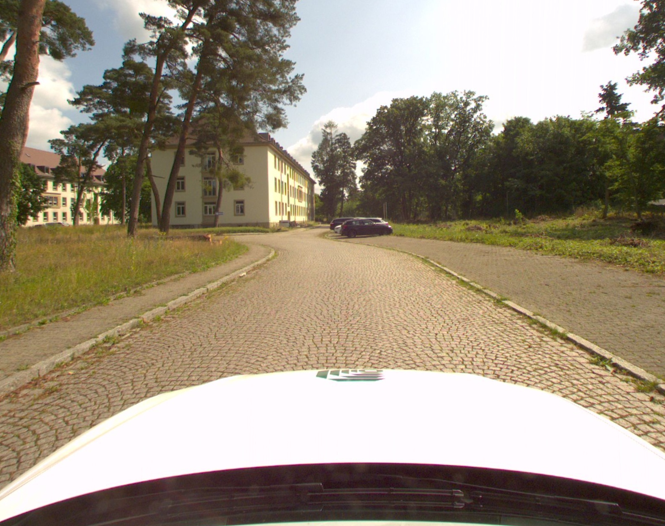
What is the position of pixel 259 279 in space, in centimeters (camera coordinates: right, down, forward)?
(-192, 40, 1099)

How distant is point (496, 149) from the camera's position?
72867mm

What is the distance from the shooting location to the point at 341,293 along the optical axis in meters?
8.26

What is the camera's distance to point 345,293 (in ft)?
27.4

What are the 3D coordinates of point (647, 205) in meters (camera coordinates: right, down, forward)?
(33.49, -6.09, 42.18)

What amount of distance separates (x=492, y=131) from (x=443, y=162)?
474 inches

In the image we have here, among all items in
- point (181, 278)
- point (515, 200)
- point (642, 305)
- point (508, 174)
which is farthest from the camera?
point (508, 174)

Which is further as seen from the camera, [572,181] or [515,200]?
[515,200]

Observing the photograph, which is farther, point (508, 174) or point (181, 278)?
point (508, 174)

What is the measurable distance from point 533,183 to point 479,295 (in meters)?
67.0

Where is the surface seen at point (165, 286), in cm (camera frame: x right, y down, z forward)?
(-391, 52, 985)

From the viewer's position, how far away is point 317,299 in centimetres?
780

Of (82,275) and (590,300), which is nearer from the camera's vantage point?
(590,300)

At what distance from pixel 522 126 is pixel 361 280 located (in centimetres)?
7416

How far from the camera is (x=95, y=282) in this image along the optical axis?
8710mm

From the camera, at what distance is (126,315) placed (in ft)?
22.7

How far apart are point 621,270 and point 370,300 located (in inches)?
284

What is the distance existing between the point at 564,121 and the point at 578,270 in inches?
2355

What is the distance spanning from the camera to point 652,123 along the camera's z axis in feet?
143

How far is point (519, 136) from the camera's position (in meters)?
70.5

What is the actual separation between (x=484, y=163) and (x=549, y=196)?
56.3 feet

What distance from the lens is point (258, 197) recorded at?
56819mm

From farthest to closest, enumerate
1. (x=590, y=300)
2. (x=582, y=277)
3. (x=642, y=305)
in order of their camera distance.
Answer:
(x=582, y=277) → (x=590, y=300) → (x=642, y=305)
